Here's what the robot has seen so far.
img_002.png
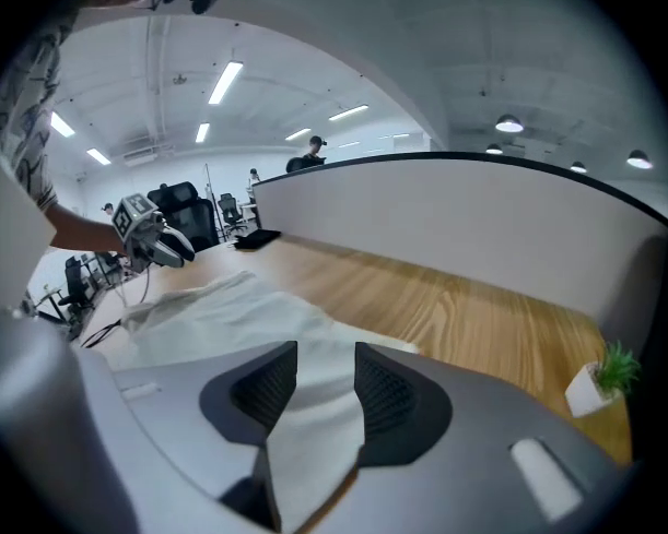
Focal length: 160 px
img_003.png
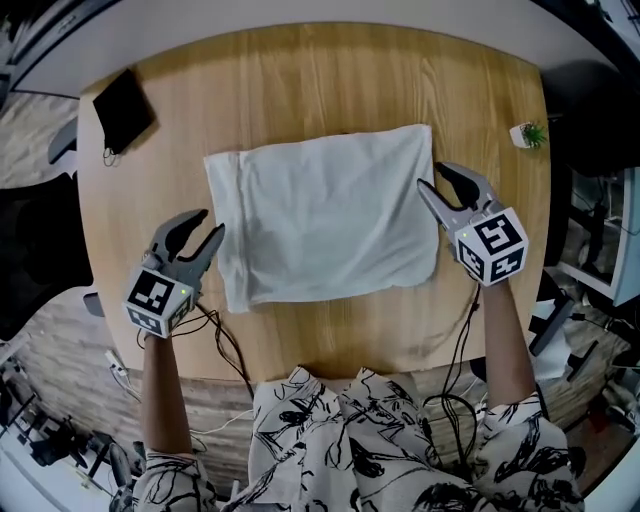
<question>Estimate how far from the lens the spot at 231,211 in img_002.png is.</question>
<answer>approximately 384 centimetres</answer>
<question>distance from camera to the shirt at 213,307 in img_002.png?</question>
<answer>approximately 27 centimetres</answer>
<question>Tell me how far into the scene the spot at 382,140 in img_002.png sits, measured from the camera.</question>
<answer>approximately 378 centimetres</answer>
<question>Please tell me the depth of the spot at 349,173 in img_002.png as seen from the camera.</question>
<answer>approximately 39 centimetres</answer>
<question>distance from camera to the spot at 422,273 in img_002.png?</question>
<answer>approximately 34 centimetres</answer>
